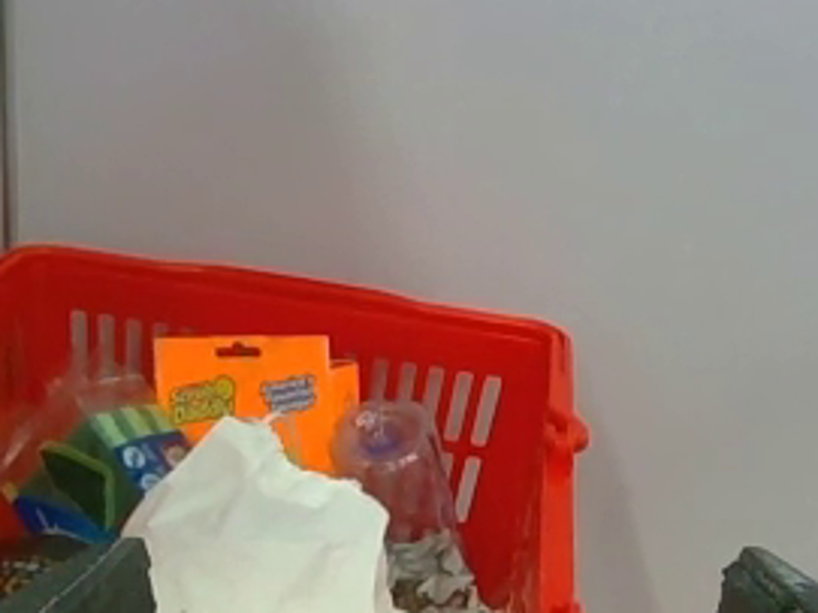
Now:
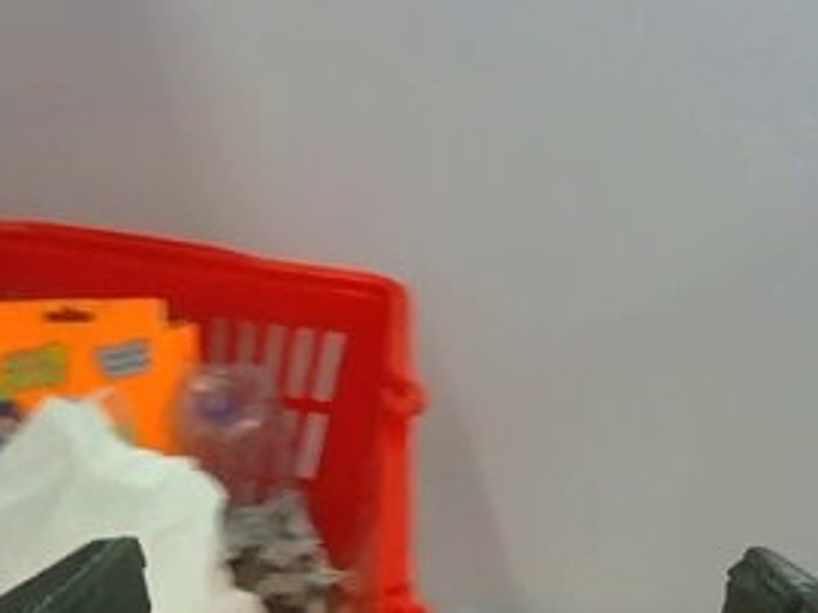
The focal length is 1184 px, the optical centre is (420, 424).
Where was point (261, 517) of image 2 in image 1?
[417, 553]
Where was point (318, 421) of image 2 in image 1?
[472, 464]
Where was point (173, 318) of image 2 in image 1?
[338, 357]
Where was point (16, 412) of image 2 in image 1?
[185, 441]
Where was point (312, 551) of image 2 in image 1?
[467, 587]
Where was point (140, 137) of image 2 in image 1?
[311, 184]
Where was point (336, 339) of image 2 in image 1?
[494, 383]
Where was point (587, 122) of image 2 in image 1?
[752, 170]
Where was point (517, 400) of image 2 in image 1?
[674, 451]
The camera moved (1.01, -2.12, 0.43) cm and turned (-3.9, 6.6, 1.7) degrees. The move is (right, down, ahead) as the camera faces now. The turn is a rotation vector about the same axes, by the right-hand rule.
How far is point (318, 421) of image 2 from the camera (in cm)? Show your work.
Match in image 1: (472, 464)
Lens distortion: small
Corrected for the turn = (472, 464) rotated by (3.9, -6.6, -1.7) degrees = (335, 384)
Disparity in y = 384 − 421 = -37 px
Pixels from centre = 384 − 424 = -40 px
Depth = (focal length × move down − pixels from centre × move ahead) / disparity = (1184 × (-2.12) − (-40) × 0.43) / (-37) = (-2510.08 − (-17.2)) / (-37) = -2492.88 / (-37) = 67.4 cm
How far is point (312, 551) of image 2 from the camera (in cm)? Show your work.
Match in image 1: (467, 587)
Lens distortion: small
Corrected for the turn = (467, 587) rotated by (3.9, -6.6, -1.7) degrees = (334, 506)
Disparity in y = 506 − 551 = -45 px
Pixels from centre = 506 − 424 = 82 px
Depth = (focal length × move down − pixels from centre × move ahead) / disparity = (1184 × (-2.12) − 82 × 0.43) / (-45) = (-2510.08 − 35.26) / (-45) = -2545.34 / (-45) = 56.6 cm
